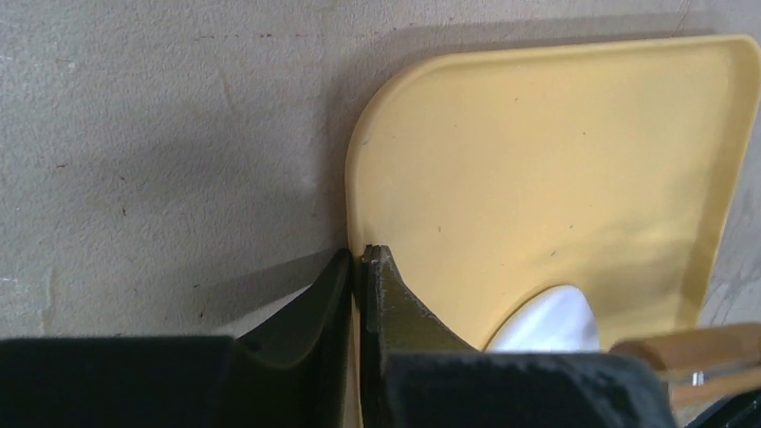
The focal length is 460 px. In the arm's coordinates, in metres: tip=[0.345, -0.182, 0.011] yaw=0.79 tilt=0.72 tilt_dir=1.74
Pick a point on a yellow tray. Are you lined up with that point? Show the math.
Yellow tray: pixel (544, 161)
Where the gripper would land, going straight down: (358, 246)
Error right in the picture ≈ 0.082 m
Error up in the picture ≈ 0.021 m
Picture right, in the arm's axes = (cos(yaw), sin(yaw)) = (cos(0.79), sin(0.79)) = (0.704, 0.710)
Picture up, in the arm's axes = (-sin(yaw), cos(yaw)) = (-0.710, 0.704)
Move = error right * picture right + error up * picture up = 0.082 * (0.704, 0.710) + 0.021 * (-0.710, 0.704) = (0.043, 0.073) m
Goal = tip + move = (0.345, -0.182) + (0.043, 0.073) = (0.388, -0.109) m
Length of the move = sqrt(0.043^2 + 0.073^2) = 0.085 m
Lined up (within 0.02 m)? 0.085 >= 0.02, so no
